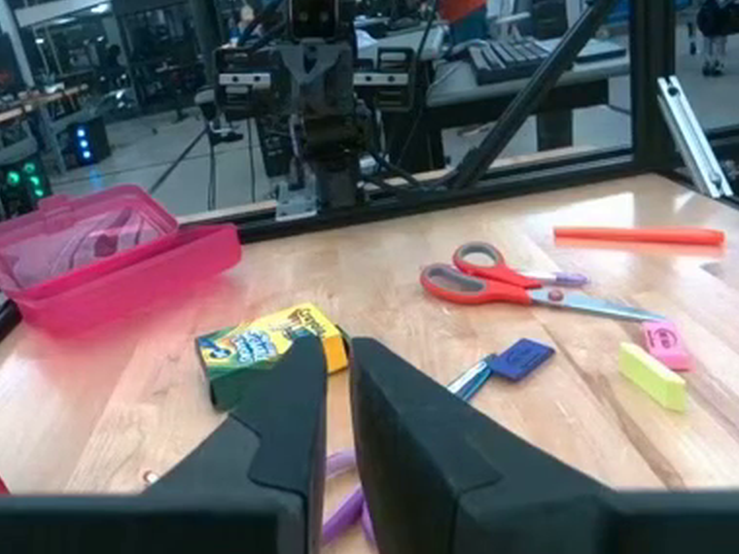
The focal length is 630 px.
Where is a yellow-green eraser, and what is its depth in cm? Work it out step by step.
Location: (662, 385)
Edge pixels: (621, 354), (686, 401)
Apparent size = sqrt((686 - 621)^2 + (401 - 354)^2) = 80 px
Real size ≈ 4.3 cm
Depth = focal length * real size / apparent size = 630 * 4.3 / 80 = 33.9 cm
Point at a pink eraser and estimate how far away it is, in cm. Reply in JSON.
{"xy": [662, 339], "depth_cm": 38.6}
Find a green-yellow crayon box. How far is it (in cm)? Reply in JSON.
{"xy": [244, 348], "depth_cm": 44.7}
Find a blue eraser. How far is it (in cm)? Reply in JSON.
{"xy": [516, 362], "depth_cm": 39.6}
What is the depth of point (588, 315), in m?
0.442
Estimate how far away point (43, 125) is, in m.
4.597
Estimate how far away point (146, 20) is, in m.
4.745
